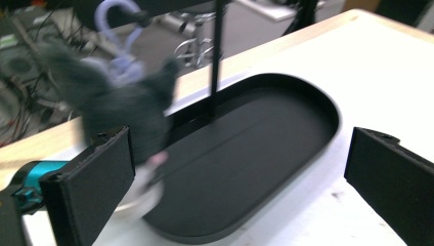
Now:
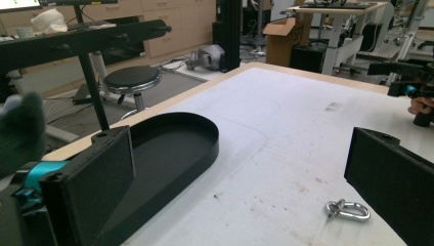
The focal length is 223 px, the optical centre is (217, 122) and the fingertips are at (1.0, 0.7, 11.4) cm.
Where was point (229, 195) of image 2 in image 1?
[351, 197]
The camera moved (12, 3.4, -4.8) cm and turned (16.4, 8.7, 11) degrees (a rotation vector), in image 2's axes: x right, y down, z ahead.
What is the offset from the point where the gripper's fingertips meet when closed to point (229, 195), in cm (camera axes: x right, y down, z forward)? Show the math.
In image 1: (351, 197)
Lens distortion: small
Without the rotation = (351, 197) rotated by (-16.4, -8.7, -11) degrees = (340, 240)
Disparity in x = 340 - 229 = 111 px
Pixels from centre = 340 - 217 = 123 px
Depth = (focal length * move right - pixels from centre * move ahead) / disparity = (223 * 12 - 123 * (-4.8)) / 111 = (2676 - (-590.4)) / 111 = 3266.4 / 111 = 29.4 cm
Right of the camera = (x - centre x) * depth / focal length = (229 - 217) * 29.4 / 223 = 1.6 cm
Down from the camera = (y - centre y) * depth / focal length = (195 - 122) * 29.4 / 223 = 9.6 cm
From the fingertips = (right, down, depth) - fingertips = (1.6, 9.6, 29.4) - (1.0, 0.7, 11.4) = (0.6, 8.9, 18.0) cm
Would closing now pinch that exact spot? no
